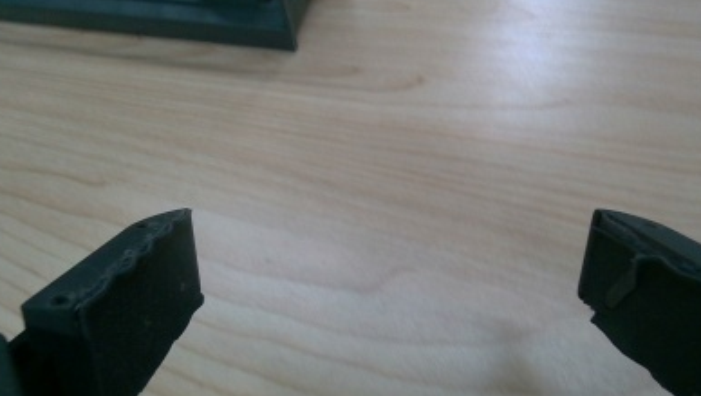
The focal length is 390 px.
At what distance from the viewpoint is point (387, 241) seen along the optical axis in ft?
0.476

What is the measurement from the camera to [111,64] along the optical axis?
22.3cm

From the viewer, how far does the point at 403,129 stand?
0.173m

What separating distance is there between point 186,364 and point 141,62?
172mm

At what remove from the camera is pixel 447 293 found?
132 mm

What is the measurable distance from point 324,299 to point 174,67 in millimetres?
159

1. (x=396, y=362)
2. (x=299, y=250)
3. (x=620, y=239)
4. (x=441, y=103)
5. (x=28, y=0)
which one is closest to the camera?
(x=620, y=239)

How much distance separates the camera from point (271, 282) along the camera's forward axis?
14.1 centimetres

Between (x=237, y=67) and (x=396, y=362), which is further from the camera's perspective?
(x=237, y=67)

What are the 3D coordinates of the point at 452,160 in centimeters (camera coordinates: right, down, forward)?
(4.2, -1.6, 16.2)

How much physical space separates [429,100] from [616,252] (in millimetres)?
122

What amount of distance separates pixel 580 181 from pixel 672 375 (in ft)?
0.323

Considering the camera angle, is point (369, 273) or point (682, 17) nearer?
point (369, 273)

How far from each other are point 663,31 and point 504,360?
184 millimetres

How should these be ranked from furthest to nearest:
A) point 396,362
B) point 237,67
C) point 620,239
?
point 237,67, point 396,362, point 620,239

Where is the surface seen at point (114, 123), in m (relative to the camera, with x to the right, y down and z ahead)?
(-0.117, -0.037, 0.196)

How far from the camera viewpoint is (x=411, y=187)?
0.157 m

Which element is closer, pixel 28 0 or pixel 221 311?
pixel 221 311

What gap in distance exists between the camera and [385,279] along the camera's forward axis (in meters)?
0.137

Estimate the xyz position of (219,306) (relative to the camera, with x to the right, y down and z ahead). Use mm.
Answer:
(-46, 38, 138)

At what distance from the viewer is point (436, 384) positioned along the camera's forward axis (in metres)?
0.118

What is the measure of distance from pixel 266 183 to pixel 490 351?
0.105m

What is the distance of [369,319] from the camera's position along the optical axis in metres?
0.130
